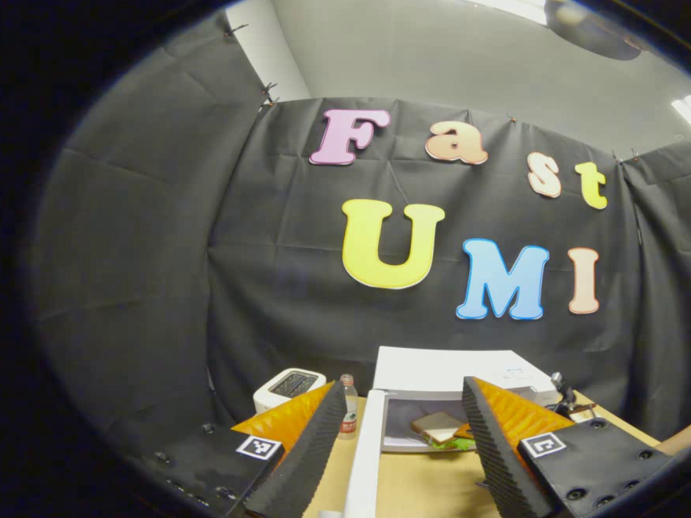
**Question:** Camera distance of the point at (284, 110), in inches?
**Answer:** About 39.0 inches.

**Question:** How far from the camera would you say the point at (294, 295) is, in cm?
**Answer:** It's about 82.8 centimeters away.

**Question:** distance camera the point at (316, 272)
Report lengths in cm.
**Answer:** Approximately 83.0 centimeters.

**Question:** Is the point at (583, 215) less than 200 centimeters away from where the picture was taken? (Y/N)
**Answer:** Y

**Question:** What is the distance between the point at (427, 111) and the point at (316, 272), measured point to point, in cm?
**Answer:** About 93.4 centimeters.

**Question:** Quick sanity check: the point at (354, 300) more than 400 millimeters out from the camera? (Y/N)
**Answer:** Y

